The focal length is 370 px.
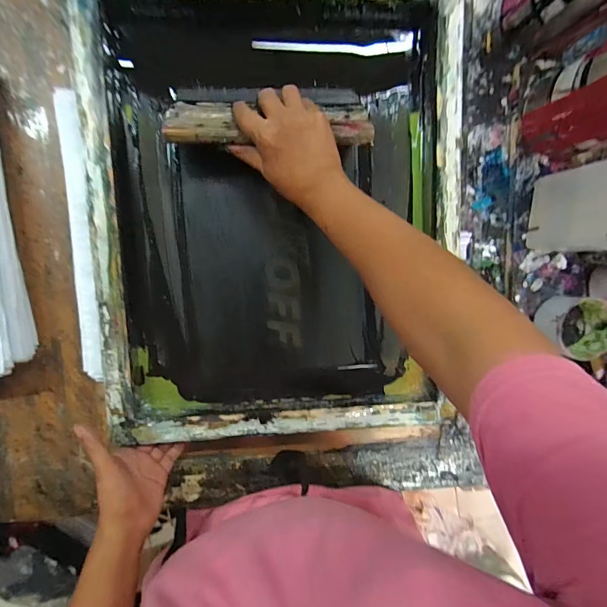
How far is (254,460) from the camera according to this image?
0.529 meters

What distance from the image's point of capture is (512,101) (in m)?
0.530

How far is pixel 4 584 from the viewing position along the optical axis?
1.114 metres

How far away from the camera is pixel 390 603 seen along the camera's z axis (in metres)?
0.216

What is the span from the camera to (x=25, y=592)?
109.1 cm

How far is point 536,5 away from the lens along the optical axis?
47.1cm

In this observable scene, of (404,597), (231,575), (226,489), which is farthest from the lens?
(226,489)

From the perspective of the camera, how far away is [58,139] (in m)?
0.439

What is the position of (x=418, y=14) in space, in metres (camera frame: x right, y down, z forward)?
(0.138, -0.353, 0.473)

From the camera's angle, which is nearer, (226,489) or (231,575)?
(231,575)

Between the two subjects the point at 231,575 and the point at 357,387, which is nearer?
the point at 231,575

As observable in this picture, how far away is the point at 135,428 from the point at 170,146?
36.2cm

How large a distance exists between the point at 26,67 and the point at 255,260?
36.5 cm

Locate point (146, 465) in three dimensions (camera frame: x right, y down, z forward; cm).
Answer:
(-20.5, 21.1, 45.5)

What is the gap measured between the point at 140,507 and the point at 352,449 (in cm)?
30.2

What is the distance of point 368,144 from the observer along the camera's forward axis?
44.0 centimetres

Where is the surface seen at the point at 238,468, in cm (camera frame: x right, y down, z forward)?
(-9.7, 24.2, 52.4)

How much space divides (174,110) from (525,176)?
47.1 centimetres

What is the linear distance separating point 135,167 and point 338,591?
0.483 metres

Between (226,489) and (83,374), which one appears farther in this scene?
(226,489)

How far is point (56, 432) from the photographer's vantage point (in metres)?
0.473

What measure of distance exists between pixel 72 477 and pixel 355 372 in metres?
0.425

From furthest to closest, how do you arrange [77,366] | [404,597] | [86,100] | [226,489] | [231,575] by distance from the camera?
[226,489] → [77,366] → [86,100] → [231,575] → [404,597]
